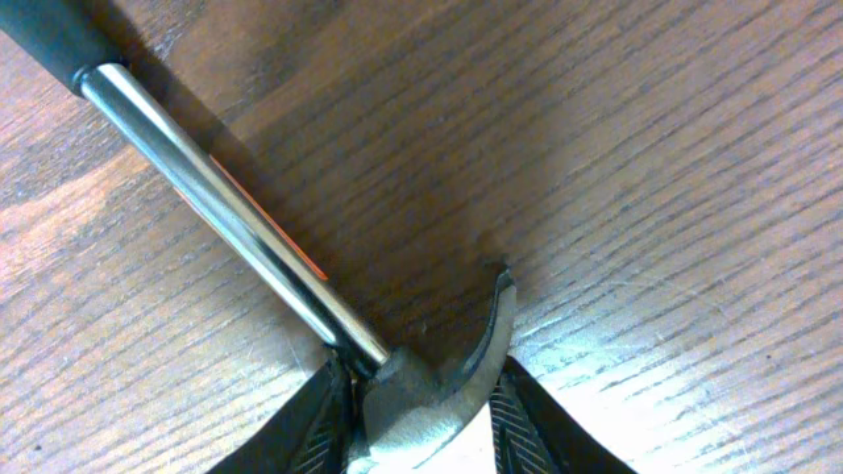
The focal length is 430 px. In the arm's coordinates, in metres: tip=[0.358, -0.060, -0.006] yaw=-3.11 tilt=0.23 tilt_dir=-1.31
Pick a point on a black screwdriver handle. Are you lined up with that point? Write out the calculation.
Black screwdriver handle: pixel (48, 25)
Spot straight below the gripper: (416, 391)
Offset right in the picture ≈ -0.073 m
Offset up in the picture ≈ 0.076 m
Picture right, in the arm's axes = (cos(yaw), sin(yaw)) = (cos(-3.11), sin(-3.11)) = (-1.000, -0.032)
Picture up, in the arm's axes = (-sin(yaw), cos(yaw)) = (0.032, -1.000)
Move = offset right × picture right + offset up × picture up = -0.073 × (-1.000, -0.032) + 0.076 × (0.032, -1.000) = (0.075, -0.074) m
New position = tip + move = (0.358, -0.060) + (0.075, -0.074) = (0.433, -0.134) m
Length of the move = √(0.075² + (-0.074)²) = 0.105 m
Lined up (within 0.02 m)? 0.105 ≥ 0.02, so no
